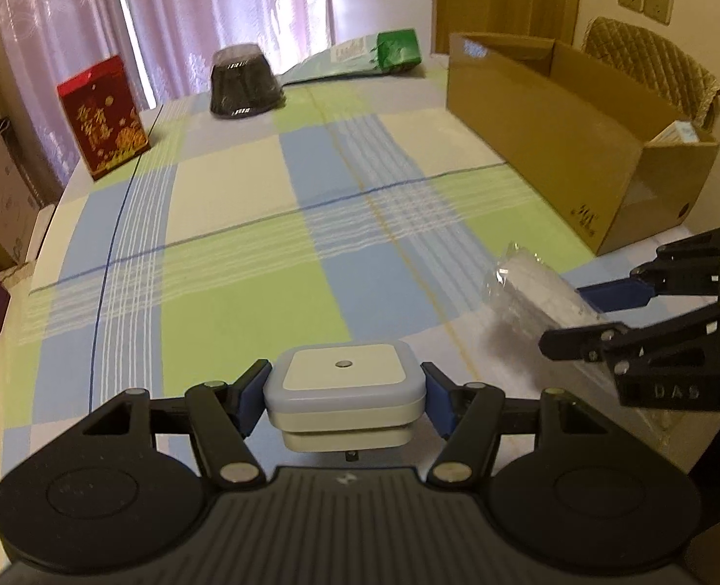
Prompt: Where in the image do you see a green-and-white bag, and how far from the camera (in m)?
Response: (365, 57), 0.561m

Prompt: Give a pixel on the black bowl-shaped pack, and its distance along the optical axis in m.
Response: (245, 86), 0.474m

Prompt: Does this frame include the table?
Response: yes

